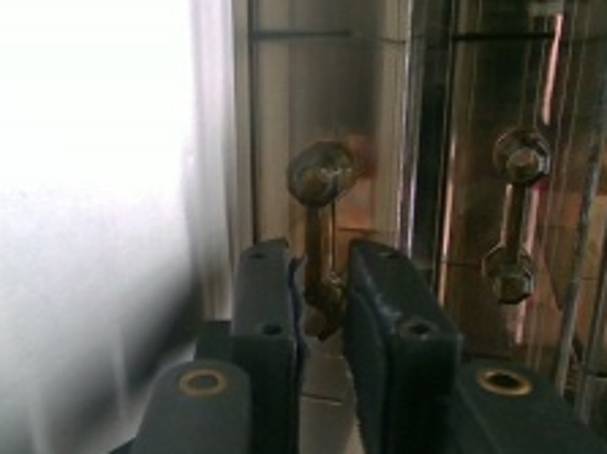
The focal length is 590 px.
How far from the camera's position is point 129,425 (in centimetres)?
7.5

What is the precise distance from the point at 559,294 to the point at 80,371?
84 millimetres

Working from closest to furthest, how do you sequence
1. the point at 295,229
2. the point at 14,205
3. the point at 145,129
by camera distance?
the point at 14,205
the point at 145,129
the point at 295,229

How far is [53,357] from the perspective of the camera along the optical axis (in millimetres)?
67

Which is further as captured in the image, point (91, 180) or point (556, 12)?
point (556, 12)

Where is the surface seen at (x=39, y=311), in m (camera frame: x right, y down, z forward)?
(-0.030, 0.009, 0.064)

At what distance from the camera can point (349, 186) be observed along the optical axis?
0.105 m

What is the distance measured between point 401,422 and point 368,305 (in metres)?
0.018

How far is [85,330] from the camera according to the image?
2.85 inches

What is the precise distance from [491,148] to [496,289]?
2.6 centimetres

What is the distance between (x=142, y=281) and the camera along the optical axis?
0.278ft

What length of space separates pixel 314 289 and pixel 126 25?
0.174ft

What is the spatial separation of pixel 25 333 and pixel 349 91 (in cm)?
6.6

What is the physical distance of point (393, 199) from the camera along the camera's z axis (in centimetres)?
11.1

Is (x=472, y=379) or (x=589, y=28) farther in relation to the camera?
(x=589, y=28)

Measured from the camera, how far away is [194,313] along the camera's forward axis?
90 mm

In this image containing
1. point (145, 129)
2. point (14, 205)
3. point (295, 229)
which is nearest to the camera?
point (14, 205)

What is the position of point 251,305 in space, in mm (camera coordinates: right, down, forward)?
(-7, 11, 80)

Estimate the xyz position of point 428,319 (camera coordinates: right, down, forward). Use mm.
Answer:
(16, 12, 77)

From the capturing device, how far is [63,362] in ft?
0.227

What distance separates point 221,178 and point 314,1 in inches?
1.31

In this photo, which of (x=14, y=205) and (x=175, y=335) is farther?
(x=175, y=335)

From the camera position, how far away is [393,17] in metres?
0.100
